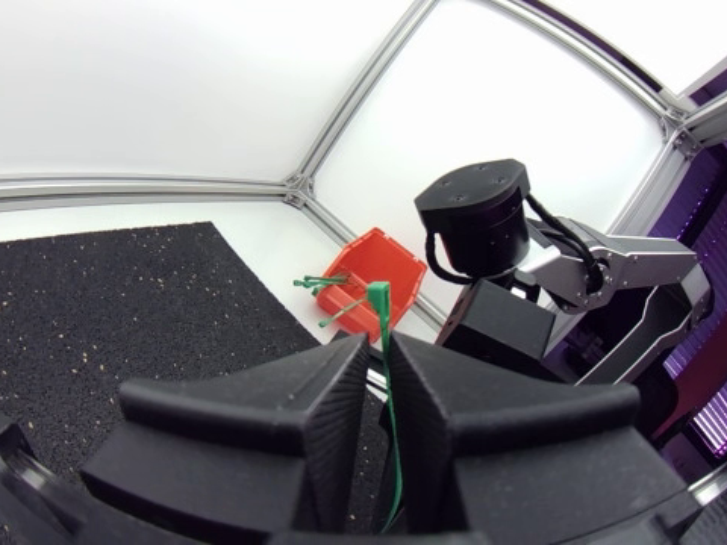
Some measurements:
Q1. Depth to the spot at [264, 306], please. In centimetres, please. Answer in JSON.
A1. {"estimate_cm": 50.4}

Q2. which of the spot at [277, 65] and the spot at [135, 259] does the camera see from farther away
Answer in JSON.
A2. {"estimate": "spot at [277, 65]"}

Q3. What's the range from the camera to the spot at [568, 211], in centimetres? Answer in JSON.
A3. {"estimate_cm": 66.6}

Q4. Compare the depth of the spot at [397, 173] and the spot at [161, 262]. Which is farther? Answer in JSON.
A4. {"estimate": "spot at [397, 173]"}

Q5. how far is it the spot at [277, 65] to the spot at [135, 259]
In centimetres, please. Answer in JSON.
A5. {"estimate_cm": 45.8}

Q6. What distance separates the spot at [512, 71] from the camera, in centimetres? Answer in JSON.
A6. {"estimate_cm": 65.2}

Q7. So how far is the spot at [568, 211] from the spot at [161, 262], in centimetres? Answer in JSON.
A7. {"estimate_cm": 79.5}

